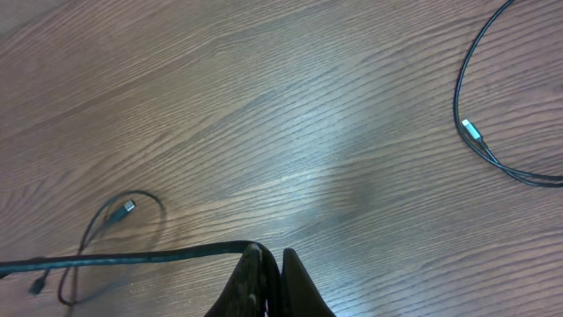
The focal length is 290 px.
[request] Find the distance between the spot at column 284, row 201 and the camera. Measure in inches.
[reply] I'd say 15.8 in.
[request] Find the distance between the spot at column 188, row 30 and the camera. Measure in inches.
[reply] I'd say 16.6 in.
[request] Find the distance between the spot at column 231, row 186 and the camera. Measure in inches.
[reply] I'd say 16.3 in.
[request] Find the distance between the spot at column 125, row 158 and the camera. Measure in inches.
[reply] I'd say 17.4 in.
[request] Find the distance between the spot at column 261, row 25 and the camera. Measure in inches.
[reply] I'd say 15.9 in.
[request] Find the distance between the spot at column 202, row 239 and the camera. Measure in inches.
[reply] I'd say 16.6 in.
